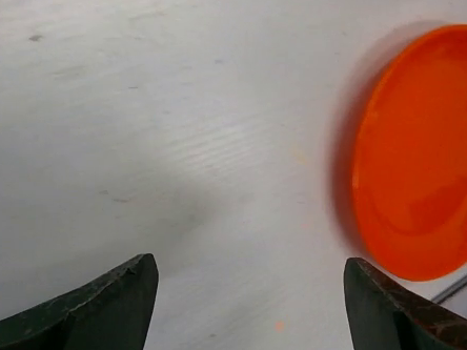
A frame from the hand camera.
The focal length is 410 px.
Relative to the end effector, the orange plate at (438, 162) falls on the right.
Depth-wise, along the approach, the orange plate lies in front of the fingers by 109 mm.
